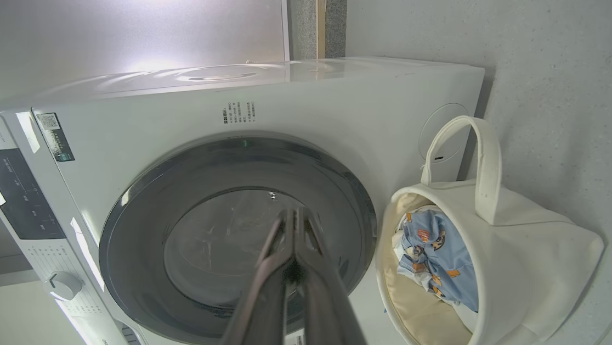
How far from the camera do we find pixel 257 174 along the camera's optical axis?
0.401 meters

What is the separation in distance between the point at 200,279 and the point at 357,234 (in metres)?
0.311

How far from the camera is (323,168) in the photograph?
0.405 m

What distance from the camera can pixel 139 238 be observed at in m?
0.394

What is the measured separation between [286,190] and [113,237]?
261 mm

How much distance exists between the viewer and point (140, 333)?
51.9cm

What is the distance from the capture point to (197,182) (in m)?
0.383

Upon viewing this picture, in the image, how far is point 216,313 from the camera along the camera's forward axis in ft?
1.757

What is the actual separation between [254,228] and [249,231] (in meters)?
0.013

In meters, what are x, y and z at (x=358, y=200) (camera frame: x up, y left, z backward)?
(-0.046, -0.085, -0.447)

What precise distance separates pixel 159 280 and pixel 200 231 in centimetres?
11.3

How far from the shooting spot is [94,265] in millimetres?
425

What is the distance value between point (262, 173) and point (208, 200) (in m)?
0.096

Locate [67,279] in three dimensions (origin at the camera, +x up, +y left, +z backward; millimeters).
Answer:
(-180, 401, -424)

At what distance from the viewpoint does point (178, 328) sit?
0.496 m

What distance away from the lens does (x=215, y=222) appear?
0.455 metres

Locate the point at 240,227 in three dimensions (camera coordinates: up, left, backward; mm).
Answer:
(-101, 121, -488)

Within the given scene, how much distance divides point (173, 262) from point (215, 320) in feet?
0.561
